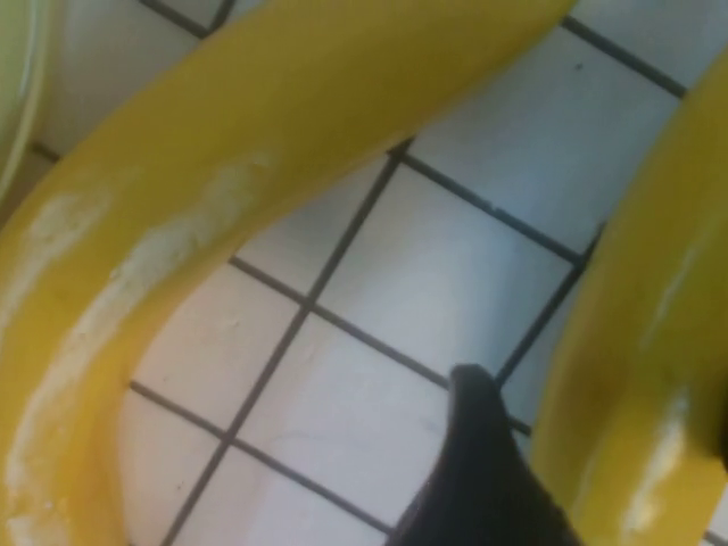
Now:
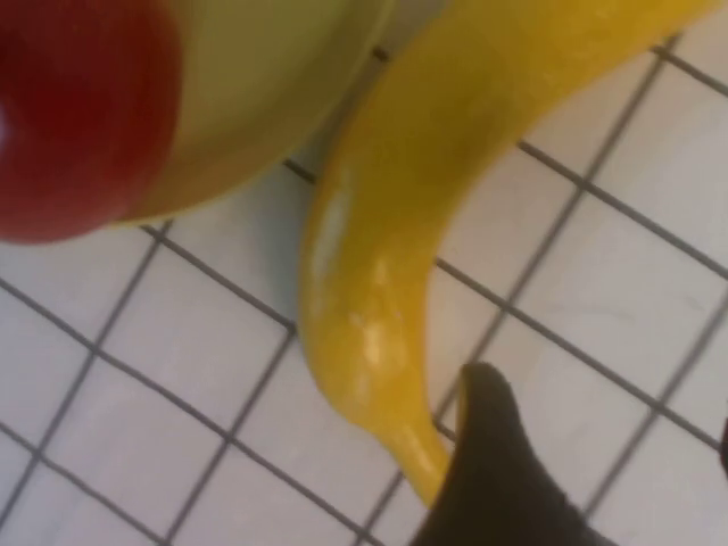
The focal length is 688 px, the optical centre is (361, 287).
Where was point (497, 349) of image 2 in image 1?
[223, 485]
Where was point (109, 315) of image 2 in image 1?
out of view
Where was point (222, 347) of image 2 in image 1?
out of view
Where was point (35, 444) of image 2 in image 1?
out of view
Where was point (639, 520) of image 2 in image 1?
out of view
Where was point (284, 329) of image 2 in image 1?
out of view
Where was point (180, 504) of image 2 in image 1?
out of view
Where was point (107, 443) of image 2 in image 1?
out of view
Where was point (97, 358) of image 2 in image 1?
out of view
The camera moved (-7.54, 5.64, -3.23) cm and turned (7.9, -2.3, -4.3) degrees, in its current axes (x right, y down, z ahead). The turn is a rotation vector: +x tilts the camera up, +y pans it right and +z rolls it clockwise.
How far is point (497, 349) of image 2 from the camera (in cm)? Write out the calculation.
In image 1: (223, 485)
Lens distortion: small
Corrected for the turn = (223, 485) rotated by (-7.9, 2.3, 4.3) degrees = (227, 580)
Parallax in x = 227 − 497 = -270 px
Pixels from centre = 227 − 361 = -134 px
Depth = (focal length × move right − pixels from centre × move ahead) / parallax = (688 × (-7.54) − (-134) × (-3.23)) / (-270) = (-5187.52 − 432.82) / (-270) = -5620.34 / (-270) = 20.8 cm
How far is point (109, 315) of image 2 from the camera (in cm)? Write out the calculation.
In image 1: out of view, so can't triangulate
Depth by eye ≈ 22.6 cm
